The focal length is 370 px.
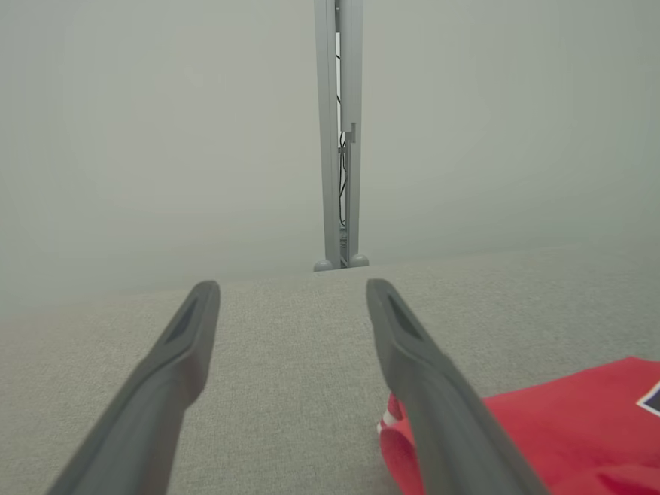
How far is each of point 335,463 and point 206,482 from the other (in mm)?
78

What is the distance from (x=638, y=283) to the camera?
400 mm

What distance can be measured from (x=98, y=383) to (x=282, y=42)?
0.546 m

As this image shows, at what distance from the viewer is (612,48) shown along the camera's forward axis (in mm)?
665

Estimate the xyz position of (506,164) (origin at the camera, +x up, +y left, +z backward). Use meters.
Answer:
(0.159, -0.335, -0.734)

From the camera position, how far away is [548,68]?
0.668 m

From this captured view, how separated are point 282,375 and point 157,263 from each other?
0.531m

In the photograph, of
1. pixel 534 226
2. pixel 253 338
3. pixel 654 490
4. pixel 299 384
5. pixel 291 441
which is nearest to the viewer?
pixel 654 490

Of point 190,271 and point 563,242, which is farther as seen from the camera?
point 563,242

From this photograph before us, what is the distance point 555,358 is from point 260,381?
230mm

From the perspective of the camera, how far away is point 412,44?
0.627 meters

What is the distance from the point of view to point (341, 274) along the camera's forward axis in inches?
17.57

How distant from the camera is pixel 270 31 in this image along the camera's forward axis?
580mm

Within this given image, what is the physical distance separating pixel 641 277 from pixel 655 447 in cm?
30.4

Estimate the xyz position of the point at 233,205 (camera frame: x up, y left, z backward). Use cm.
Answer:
(8.0, 18.1, -68.6)

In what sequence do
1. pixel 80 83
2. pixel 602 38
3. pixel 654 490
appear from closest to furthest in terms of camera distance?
pixel 654 490
pixel 80 83
pixel 602 38

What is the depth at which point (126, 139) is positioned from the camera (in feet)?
1.997

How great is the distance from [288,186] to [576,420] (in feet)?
1.878

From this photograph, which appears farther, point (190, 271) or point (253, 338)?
point (190, 271)

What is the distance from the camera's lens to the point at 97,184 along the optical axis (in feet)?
2.072

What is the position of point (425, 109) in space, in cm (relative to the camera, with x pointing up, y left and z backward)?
(24.4, -16.7, -67.4)

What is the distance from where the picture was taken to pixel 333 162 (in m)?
0.687

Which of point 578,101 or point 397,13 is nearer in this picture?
point 397,13
